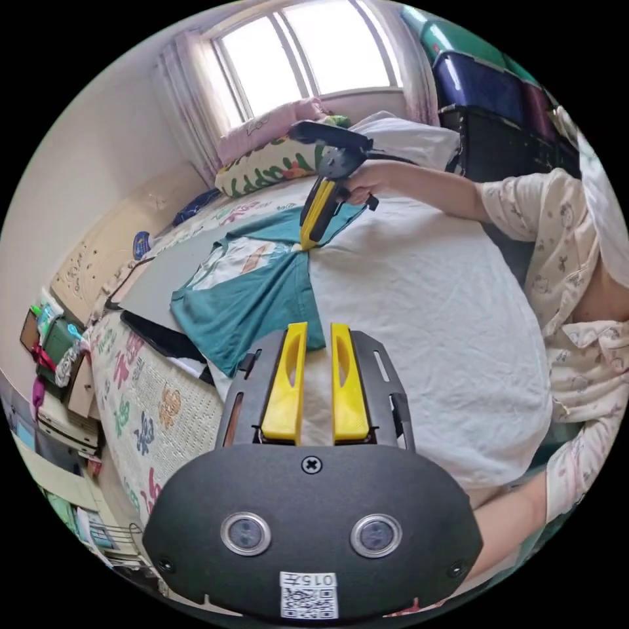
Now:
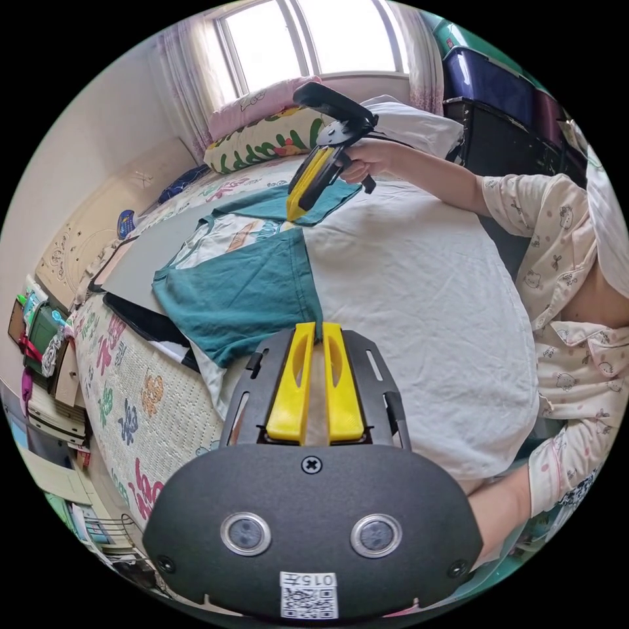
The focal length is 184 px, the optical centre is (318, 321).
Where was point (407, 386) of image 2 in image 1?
[415, 397]
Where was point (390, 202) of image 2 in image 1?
[394, 219]
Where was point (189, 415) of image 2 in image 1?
[205, 427]
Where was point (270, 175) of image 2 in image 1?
[279, 199]
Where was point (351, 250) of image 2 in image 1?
[358, 268]
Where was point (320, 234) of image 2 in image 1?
[328, 255]
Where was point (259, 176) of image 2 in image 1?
[269, 199]
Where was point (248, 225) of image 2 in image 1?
[261, 248]
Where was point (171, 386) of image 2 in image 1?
[188, 400]
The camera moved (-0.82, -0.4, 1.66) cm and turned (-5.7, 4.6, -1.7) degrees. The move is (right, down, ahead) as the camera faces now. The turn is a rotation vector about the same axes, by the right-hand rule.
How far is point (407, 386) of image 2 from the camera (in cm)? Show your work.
Same point in image 1: (415, 397)
Lens distortion: too large to triangulate
Estimated depth ≈ 23.7 cm
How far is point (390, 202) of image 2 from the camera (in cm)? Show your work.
Same point in image 1: (394, 219)
Lens distortion: too large to triangulate
Estimated depth ≈ 47.1 cm
